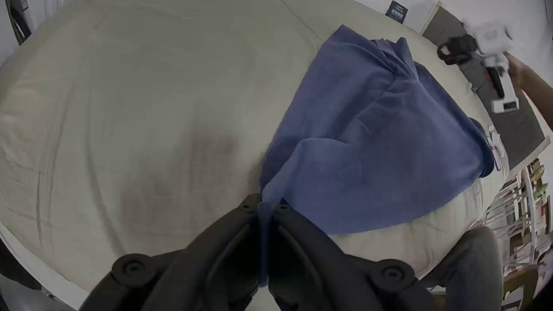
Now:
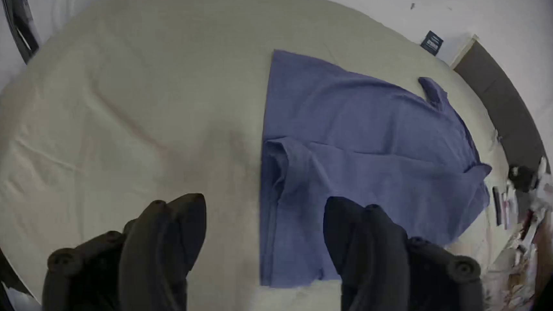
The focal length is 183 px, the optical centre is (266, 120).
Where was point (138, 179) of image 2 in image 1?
[122, 73]
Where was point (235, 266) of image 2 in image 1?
[200, 125]
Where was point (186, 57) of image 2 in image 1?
[166, 8]
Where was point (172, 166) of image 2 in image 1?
[152, 61]
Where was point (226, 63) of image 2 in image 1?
[199, 9]
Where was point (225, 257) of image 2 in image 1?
[191, 117]
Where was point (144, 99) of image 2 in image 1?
[133, 31]
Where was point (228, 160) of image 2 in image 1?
[199, 53]
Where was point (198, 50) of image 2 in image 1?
[176, 4]
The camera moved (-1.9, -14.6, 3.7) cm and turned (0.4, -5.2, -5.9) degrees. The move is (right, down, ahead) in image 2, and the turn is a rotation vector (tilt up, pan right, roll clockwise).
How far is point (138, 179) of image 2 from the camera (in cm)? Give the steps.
Match in image 1: (122, 73)
Lens distortion: too large to triangulate
Depth ≈ 16.7 cm
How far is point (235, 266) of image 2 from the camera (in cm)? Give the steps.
Match in image 1: (200, 125)
Lens distortion: too large to triangulate
Depth ≈ 14.3 cm
